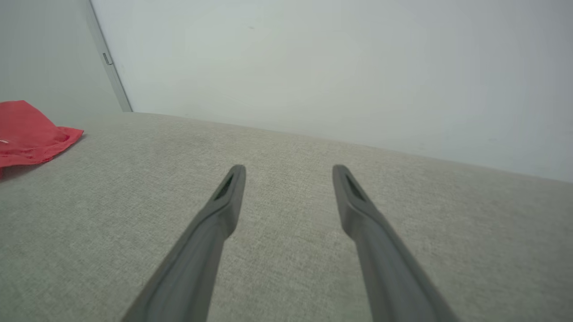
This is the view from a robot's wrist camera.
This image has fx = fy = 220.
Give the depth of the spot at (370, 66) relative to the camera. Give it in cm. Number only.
41.6
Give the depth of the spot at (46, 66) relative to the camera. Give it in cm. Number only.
56.1
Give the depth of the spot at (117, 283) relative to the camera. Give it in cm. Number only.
14.0
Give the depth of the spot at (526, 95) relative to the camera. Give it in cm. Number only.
33.7
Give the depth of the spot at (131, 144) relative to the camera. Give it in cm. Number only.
32.8
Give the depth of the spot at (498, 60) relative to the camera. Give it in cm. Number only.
33.2
